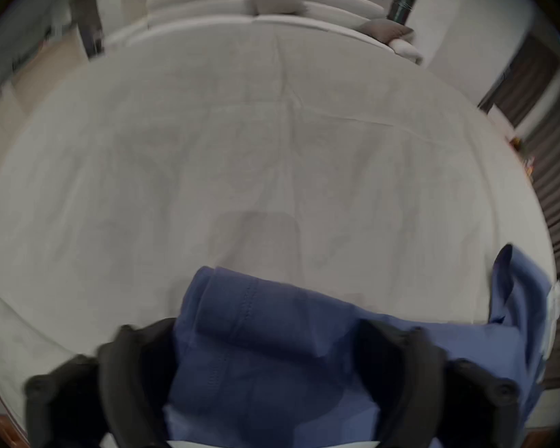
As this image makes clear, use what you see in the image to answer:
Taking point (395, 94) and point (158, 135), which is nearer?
point (158, 135)

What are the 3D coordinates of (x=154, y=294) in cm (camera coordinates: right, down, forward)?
(-7.6, 4.2, 9.6)

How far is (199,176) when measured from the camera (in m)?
0.127

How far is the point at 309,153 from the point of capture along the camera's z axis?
0.145 metres

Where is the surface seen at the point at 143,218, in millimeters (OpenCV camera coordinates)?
(-93, -5, 111)

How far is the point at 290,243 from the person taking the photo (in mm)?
115

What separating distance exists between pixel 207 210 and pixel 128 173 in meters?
0.084

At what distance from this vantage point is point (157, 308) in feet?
0.306

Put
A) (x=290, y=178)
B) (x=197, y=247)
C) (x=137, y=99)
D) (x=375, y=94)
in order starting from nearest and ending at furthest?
(x=197, y=247)
(x=290, y=178)
(x=137, y=99)
(x=375, y=94)

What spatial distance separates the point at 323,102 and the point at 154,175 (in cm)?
17.8

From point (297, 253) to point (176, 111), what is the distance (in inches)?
6.96

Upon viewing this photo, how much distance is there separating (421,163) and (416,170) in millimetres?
18

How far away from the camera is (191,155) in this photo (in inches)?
5.25

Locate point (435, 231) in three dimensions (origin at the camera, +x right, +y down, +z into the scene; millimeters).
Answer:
(134, 5, 133)

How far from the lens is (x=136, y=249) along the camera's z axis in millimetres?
103

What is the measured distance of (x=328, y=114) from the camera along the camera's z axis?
0.559 ft

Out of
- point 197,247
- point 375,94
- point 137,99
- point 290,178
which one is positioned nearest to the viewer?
point 197,247

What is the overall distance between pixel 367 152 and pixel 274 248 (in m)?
0.121

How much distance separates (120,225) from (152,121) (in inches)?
4.35

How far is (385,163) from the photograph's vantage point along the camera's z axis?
153mm

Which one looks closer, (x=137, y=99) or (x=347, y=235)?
(x=347, y=235)

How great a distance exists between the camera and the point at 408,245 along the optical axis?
4.88 inches

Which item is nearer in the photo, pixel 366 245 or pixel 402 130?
pixel 366 245
